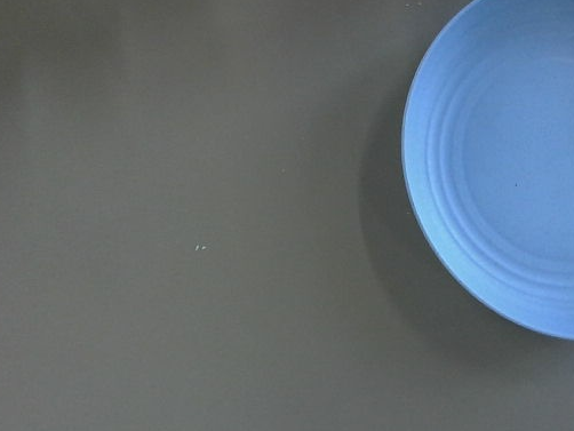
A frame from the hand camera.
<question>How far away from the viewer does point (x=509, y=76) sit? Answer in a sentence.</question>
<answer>The distance from the camera to point (x=509, y=76) is 34.0 centimetres.</answer>
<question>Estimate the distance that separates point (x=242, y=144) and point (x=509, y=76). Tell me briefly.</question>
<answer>Straight-line distance, point (x=242, y=144) to point (x=509, y=76): 17.9 centimetres.</answer>
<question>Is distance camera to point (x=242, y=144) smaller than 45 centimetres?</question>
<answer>Yes.</answer>
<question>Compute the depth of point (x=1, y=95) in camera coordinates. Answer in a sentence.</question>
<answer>Measured from the camera, point (x=1, y=95) is 34.2 centimetres away.</answer>
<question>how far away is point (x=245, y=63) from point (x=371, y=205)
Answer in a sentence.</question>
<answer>Measured in 3D, the distance from point (x=371, y=205) to point (x=245, y=63) is 12.1 centimetres.</answer>
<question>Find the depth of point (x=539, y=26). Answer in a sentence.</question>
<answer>Point (x=539, y=26) has a depth from the camera of 34.2 centimetres.</answer>
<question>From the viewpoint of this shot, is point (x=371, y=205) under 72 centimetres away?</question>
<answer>Yes.</answer>
